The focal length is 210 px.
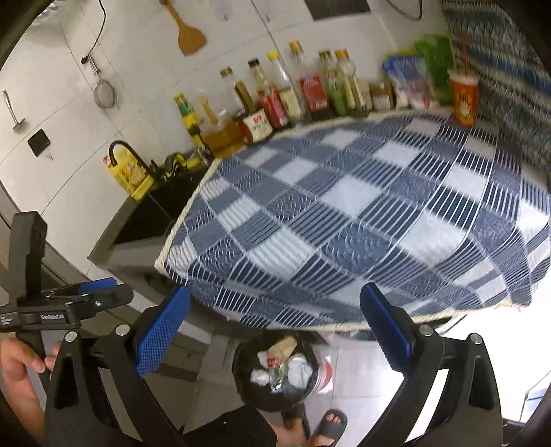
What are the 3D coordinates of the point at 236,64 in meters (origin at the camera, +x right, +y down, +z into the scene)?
(-0.115, -0.511, 0.505)

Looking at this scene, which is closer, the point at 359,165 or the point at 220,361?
the point at 359,165

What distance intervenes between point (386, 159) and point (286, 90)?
1.093 ft

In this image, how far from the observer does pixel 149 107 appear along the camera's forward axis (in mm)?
643

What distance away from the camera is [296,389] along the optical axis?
1.434ft

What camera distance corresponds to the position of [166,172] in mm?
797

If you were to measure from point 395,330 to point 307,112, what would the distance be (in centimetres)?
61.2

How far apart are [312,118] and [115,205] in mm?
860

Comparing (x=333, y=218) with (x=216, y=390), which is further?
(x=216, y=390)

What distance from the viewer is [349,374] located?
31.27 inches

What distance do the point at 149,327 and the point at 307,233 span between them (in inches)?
9.97

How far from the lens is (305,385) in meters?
0.425

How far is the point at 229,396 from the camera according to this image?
2.939 feet

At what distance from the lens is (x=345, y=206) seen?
0.309m

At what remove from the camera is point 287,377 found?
1.555ft

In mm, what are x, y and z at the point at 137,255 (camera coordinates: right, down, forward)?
(-366, 74, 488)

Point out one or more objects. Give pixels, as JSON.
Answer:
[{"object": "straw", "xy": [465, 56]}]
